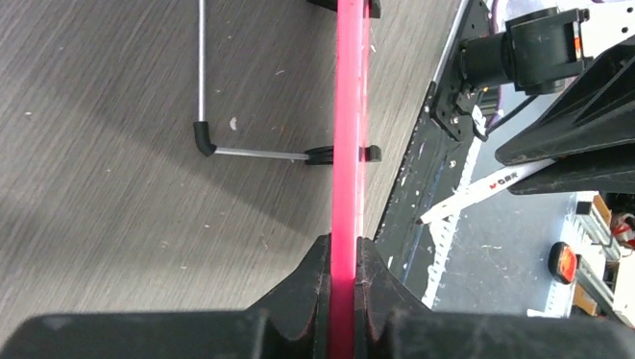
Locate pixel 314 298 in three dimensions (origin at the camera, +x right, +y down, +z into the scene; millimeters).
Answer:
(0, 25, 88)

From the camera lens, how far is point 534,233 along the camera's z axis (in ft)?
2.210

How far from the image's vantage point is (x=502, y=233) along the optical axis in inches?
23.79

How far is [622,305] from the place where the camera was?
34.20 inches

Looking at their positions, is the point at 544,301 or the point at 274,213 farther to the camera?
the point at 544,301

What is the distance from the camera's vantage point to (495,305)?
0.589 metres

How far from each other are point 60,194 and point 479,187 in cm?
24.8

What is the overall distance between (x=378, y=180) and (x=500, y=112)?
0.266 meters

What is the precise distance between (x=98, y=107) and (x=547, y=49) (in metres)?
0.419

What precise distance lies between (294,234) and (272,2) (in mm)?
201

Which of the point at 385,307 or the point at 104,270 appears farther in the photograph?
the point at 104,270

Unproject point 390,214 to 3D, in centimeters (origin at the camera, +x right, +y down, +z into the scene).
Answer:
(8.1, 3.9, 45.2)

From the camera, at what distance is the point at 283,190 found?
36.6 cm

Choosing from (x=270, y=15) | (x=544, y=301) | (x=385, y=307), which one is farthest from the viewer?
(x=544, y=301)

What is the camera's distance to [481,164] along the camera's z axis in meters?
0.569

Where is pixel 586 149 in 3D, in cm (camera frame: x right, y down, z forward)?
(12.0, -1.4, 17.5)

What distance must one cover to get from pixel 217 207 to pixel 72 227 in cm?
9.7

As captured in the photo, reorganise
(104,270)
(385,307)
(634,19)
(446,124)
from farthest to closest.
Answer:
1. (446,124)
2. (634,19)
3. (104,270)
4. (385,307)

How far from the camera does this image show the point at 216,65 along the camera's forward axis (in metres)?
0.329

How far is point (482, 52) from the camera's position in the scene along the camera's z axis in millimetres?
495

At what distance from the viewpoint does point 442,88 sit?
19.68 inches

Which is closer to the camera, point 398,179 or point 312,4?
point 312,4

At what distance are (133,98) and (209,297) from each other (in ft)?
0.508
